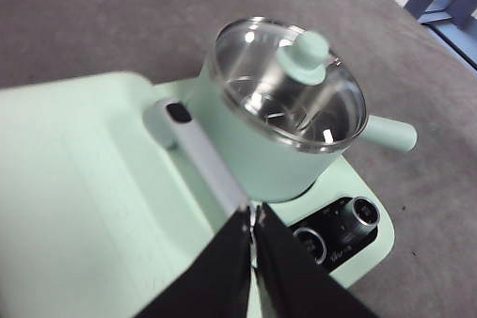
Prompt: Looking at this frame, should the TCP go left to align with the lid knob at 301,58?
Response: nope

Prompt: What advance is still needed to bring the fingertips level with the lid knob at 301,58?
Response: 0.247 m

